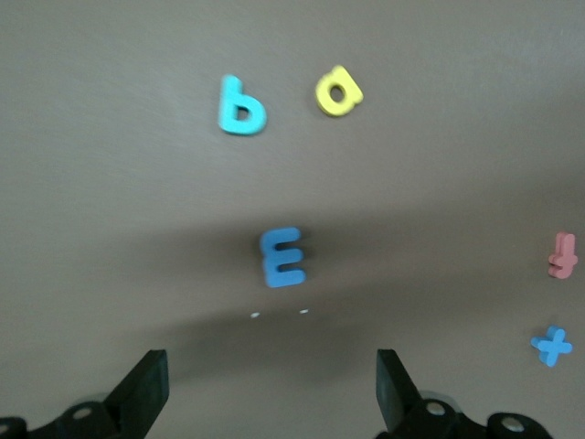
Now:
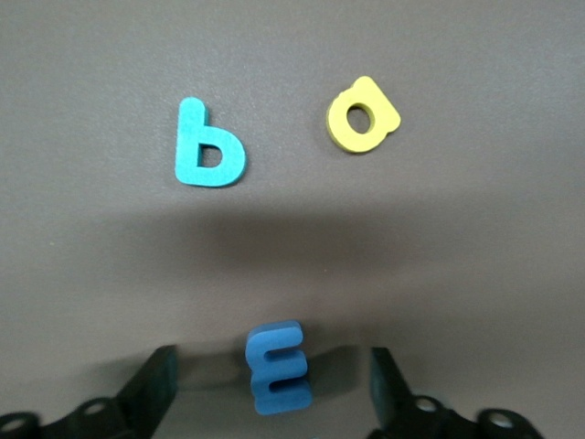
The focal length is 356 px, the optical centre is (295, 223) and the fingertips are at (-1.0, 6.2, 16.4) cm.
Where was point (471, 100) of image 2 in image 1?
[409, 86]
